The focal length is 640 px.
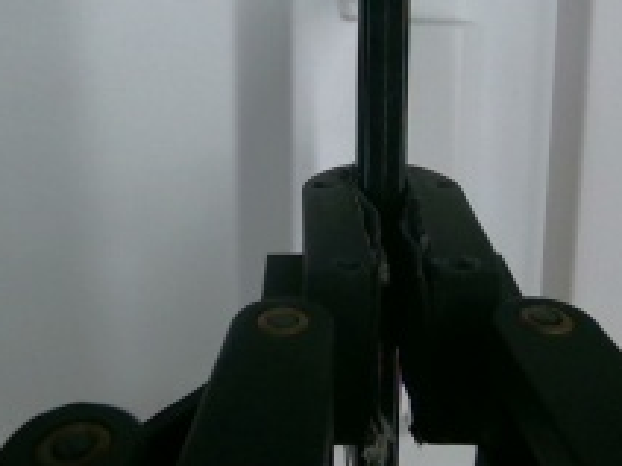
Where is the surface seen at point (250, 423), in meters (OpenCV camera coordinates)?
(-0.005, 0.017, 0.058)

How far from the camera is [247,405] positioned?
0.198ft

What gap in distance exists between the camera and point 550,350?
6.8cm

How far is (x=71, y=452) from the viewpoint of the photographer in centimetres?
5.8

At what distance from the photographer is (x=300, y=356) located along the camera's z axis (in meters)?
0.07

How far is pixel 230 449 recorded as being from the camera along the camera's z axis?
0.06 metres

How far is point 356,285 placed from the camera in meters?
0.08

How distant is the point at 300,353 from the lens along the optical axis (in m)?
0.07

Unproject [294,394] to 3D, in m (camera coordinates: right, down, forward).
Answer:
(-0.001, 0.015, 0.062)

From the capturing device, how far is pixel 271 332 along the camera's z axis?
0.07 metres

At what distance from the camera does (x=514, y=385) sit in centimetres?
6.8
